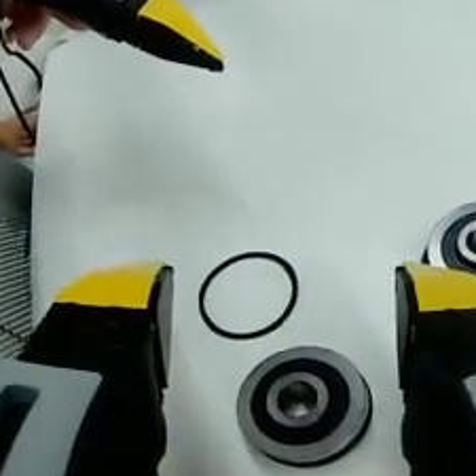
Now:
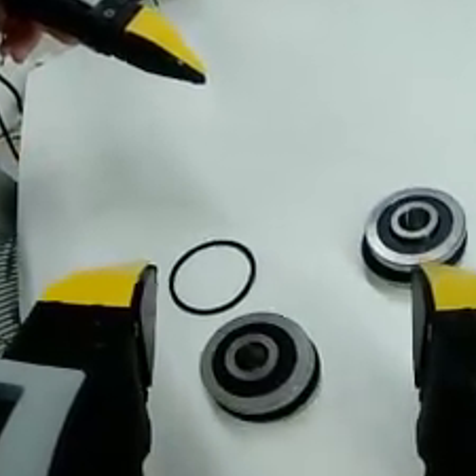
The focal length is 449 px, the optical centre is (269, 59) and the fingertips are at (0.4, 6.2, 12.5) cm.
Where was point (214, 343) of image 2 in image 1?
[254, 380]
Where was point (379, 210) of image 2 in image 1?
[443, 227]
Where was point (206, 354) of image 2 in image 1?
[244, 391]
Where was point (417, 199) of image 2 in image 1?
out of view
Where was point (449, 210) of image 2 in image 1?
out of view
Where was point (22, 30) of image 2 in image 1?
[29, 15]
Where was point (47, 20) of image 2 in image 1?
[55, 4]
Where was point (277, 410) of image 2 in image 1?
[323, 459]
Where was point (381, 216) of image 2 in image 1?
[446, 235]
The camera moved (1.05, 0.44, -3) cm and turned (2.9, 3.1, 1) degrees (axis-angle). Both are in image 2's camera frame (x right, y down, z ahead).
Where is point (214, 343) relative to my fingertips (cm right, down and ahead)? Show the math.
Match in image 1: (254, 380)
Lens distortion: too large to triangulate
Depth ~ 14.3 cm
Right of the camera ~ -2.1 cm
Down from the camera ~ 10.6 cm
From the fingertips = (right, down, depth) - fingertips = (-2.1, 10.6, 14.3) - (0.4, 6.2, 12.5) = (-2.5, 4.4, 1.8) cm
If I closed now, would that point be between the fingertips? no
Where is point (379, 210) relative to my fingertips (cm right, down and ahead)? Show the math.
Match in image 1: (443, 227)
Lens distortion: too large to triangulate
Depth ~ 18.0 cm
Right of the camera ~ 4.7 cm
Down from the camera ~ 6.4 cm
From the fingertips = (right, down, depth) - fingertips = (4.7, 6.4, 18.0) - (0.4, 6.2, 12.5) = (4.3, 0.2, 5.5) cm
If I closed now, would that point be between the fingertips? no
